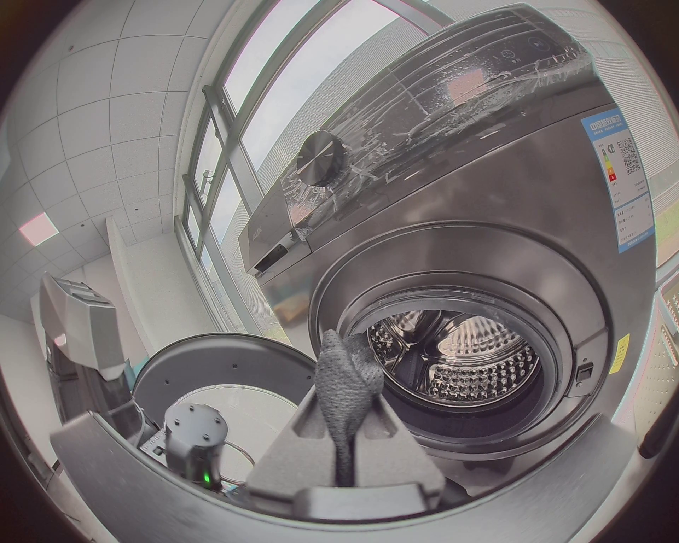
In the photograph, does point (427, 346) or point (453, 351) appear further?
point (427, 346)

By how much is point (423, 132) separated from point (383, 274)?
145 mm

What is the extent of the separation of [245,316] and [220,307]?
118.8 centimetres

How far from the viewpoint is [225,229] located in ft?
6.493

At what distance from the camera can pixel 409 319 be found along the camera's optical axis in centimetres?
54.7

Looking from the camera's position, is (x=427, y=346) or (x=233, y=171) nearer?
(x=427, y=346)

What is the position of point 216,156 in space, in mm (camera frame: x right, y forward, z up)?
(-1340, 1562, 1251)

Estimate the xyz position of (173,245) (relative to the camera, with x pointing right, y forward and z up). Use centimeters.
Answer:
(-346.9, 299.5, 53.3)

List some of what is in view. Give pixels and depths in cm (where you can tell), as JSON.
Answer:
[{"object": "garment", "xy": [343, 375]}, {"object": "drum", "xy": [460, 360], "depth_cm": 42.1}]

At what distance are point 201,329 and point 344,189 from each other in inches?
156.71

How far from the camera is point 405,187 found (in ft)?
0.479

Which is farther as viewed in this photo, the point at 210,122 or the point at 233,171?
the point at 210,122

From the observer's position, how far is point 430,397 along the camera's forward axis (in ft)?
1.107

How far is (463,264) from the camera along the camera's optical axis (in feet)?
0.489

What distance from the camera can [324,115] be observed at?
2.704ft

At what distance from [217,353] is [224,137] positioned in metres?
1.809

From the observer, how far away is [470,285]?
153 millimetres

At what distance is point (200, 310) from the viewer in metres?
3.017
